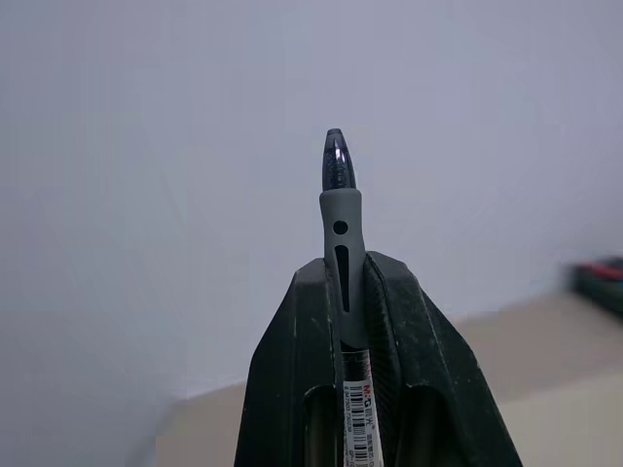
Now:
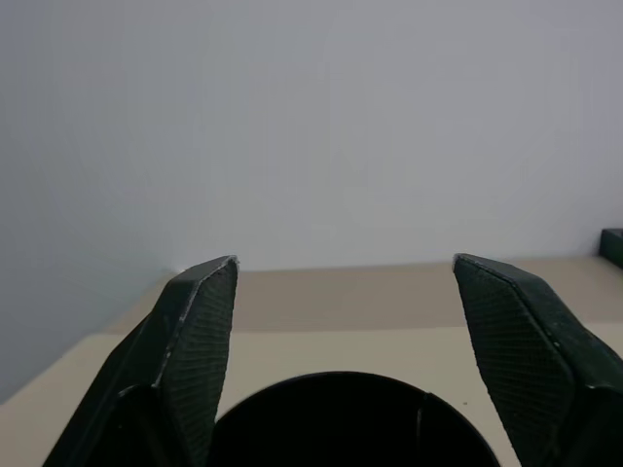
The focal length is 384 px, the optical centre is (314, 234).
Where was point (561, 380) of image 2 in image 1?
on the gripper
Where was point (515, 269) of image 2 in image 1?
on the gripper
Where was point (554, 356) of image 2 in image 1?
on the gripper
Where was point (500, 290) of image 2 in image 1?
on the gripper
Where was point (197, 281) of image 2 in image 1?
on the gripper
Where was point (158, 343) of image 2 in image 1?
on the gripper
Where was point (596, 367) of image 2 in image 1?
on the gripper
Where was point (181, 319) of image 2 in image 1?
on the gripper
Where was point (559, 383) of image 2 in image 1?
on the gripper
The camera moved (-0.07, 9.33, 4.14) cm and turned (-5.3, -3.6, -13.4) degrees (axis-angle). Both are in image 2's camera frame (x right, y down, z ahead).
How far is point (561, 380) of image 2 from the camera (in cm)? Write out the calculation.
Match in image 1: it moves with the camera, so can't triangulate
Estimated depth ≈ 6.0 cm
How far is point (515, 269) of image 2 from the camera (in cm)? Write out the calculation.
Match in image 1: it moves with the camera, so can't triangulate
Estimated depth ≈ 8.0 cm
